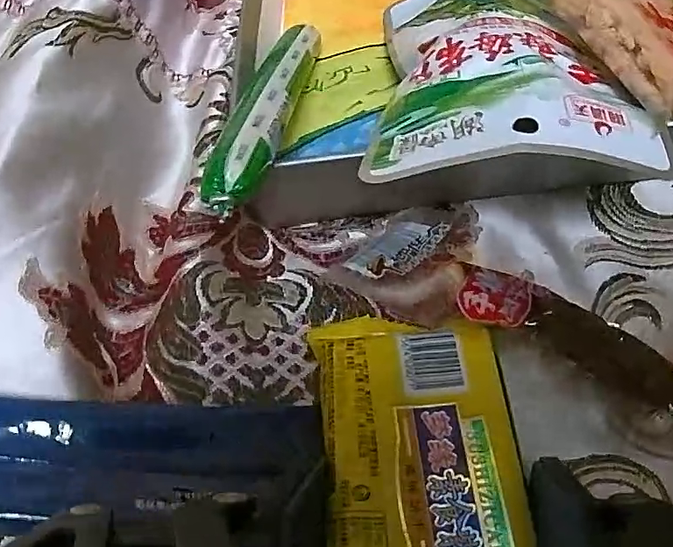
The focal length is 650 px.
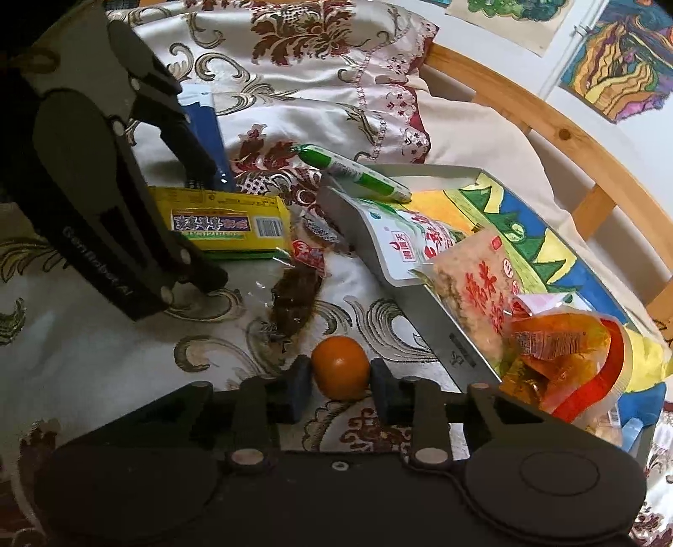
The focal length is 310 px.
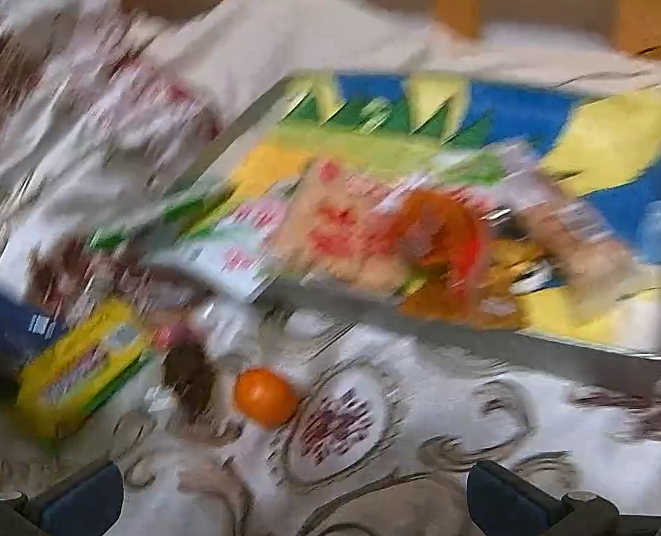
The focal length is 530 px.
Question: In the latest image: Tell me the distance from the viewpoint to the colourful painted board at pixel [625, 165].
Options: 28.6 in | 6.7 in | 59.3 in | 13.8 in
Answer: 13.8 in

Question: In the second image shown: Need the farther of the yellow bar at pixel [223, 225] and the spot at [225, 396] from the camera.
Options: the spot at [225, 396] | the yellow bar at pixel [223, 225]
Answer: the yellow bar at pixel [223, 225]

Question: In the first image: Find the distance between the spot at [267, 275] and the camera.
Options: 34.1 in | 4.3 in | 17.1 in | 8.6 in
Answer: 8.6 in

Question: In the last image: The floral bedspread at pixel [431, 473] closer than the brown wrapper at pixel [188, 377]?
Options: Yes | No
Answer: Yes

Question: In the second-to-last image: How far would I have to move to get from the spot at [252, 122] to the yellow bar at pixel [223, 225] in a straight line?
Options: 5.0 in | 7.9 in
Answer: 5.0 in

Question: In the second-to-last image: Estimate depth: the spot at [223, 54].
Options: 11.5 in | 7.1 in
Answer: 11.5 in

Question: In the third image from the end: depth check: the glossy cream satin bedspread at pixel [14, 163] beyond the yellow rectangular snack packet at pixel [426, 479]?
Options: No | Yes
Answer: Yes

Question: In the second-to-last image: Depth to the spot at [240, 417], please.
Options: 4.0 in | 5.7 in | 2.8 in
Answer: 2.8 in

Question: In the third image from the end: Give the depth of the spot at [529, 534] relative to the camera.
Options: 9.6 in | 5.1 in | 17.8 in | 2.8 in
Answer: 5.1 in

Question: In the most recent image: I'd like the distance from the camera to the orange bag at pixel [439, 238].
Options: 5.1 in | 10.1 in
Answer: 10.1 in

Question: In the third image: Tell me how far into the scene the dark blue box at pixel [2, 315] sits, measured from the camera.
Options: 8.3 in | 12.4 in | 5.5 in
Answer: 12.4 in

